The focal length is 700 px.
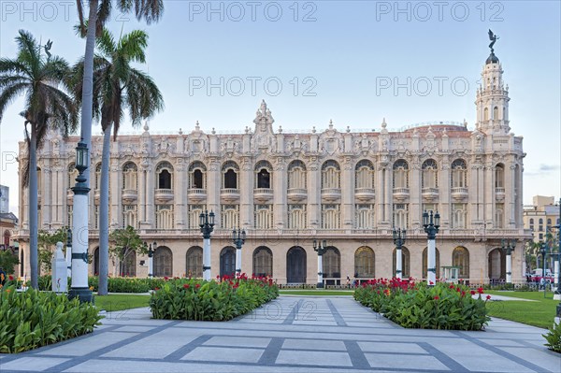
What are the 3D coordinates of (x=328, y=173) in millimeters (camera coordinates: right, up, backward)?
(5099, 1386, -74125)

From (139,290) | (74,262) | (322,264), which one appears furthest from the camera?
(322,264)

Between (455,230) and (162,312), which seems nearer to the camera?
(162,312)

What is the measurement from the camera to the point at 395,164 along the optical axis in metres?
73.7

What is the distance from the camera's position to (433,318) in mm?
21719

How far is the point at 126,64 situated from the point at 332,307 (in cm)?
1764

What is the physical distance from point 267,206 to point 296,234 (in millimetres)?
4382

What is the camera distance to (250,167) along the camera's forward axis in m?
73.9

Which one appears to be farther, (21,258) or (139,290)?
(21,258)

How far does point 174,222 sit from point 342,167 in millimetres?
18705

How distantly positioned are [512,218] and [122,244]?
39315 millimetres

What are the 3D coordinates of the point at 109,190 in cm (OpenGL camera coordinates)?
(-1809, -40, -7419)

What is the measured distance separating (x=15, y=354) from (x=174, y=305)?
9026mm

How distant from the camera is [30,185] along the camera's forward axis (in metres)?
40.9

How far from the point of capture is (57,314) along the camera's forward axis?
51.8 ft

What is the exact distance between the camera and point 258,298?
102 ft

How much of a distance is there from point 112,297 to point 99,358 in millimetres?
24375

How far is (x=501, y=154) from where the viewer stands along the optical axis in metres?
71.9

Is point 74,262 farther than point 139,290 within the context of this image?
No

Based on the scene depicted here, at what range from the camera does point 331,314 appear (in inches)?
1107

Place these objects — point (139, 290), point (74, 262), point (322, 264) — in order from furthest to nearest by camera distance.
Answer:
point (322, 264) → point (139, 290) → point (74, 262)

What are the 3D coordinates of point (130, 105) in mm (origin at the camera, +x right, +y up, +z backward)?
(-8703, 4718, -40594)

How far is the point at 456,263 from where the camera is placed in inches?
2854
